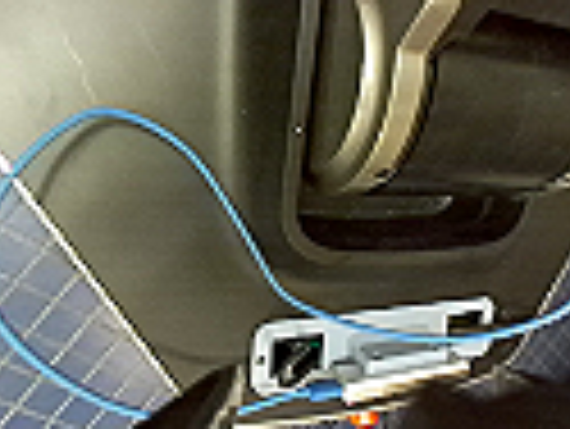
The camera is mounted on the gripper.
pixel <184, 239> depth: 241 millimeters
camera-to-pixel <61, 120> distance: 210 millimeters
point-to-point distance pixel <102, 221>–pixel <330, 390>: 176 millimeters
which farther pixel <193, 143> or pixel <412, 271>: pixel <412, 271>
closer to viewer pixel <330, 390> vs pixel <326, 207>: pixel <330, 390>
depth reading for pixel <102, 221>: 223 millimeters
